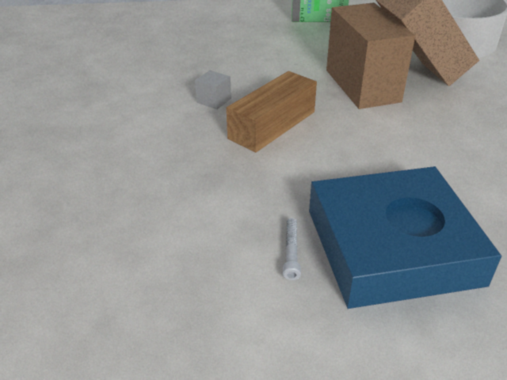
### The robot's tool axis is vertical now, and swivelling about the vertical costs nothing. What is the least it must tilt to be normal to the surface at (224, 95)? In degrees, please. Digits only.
90

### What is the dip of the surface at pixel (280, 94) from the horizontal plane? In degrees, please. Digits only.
0

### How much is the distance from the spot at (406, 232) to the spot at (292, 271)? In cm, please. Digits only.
9

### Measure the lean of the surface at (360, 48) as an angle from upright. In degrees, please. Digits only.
0

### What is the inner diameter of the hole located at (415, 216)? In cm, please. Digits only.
4

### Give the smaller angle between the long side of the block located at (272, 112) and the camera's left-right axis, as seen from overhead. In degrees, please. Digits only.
49

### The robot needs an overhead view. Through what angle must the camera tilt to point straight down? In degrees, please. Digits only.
50

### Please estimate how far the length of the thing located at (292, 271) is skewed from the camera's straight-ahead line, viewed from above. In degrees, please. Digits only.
3

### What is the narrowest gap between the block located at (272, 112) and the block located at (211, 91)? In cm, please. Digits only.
5

